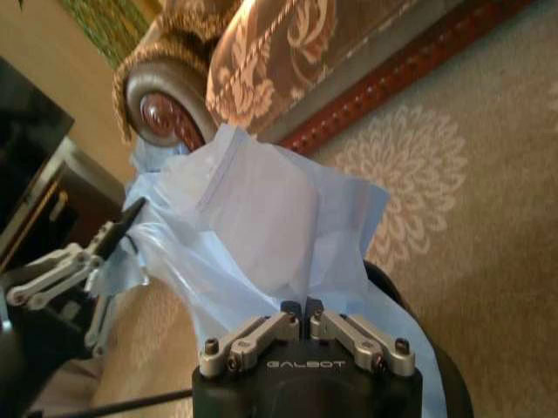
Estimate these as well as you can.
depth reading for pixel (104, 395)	1425 mm
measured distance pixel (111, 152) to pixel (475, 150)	2397 mm
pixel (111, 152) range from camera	2227 mm
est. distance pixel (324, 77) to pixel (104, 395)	1551 mm
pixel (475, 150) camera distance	665 mm
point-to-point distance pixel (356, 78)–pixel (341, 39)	163 mm
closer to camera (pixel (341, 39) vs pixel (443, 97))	pixel (341, 39)
